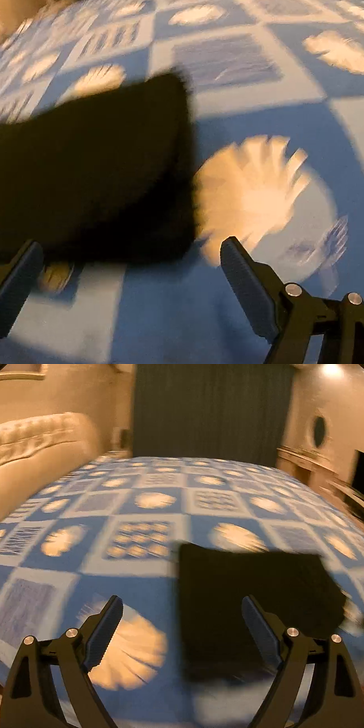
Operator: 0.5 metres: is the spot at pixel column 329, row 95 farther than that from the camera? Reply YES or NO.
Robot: NO.
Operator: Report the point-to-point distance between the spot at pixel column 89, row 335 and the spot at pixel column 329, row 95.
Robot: 0.354 metres.
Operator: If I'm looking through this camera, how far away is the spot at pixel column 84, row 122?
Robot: 0.216 metres.
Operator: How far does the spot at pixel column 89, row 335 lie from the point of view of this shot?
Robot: 0.153 metres.
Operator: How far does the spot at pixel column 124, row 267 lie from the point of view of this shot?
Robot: 0.186 metres.
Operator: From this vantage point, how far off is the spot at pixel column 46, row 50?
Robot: 0.628 metres.
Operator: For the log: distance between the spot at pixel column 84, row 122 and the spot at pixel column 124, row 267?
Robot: 0.138 metres.
